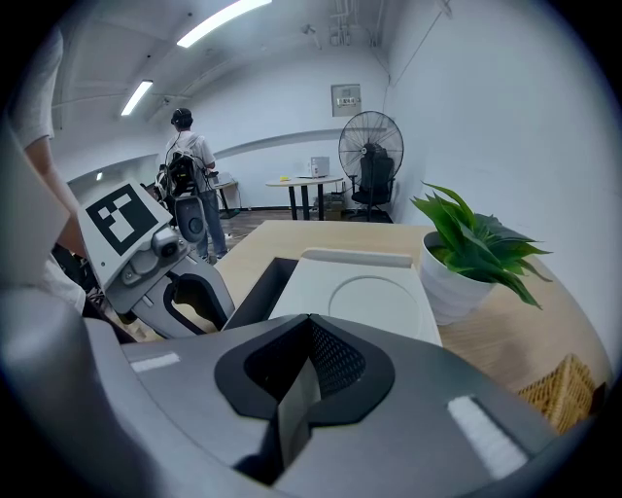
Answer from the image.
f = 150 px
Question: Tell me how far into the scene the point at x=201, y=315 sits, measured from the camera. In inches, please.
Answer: 6.1 in.

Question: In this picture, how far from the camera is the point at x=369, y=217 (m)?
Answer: 1.760 m.

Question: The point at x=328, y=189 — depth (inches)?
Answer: 98.3 in.

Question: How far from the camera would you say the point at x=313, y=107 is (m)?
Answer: 1.884 m.

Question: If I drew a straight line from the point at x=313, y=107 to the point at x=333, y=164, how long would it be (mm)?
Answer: 1041 mm.

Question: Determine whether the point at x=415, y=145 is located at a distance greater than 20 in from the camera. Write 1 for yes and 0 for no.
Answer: 1

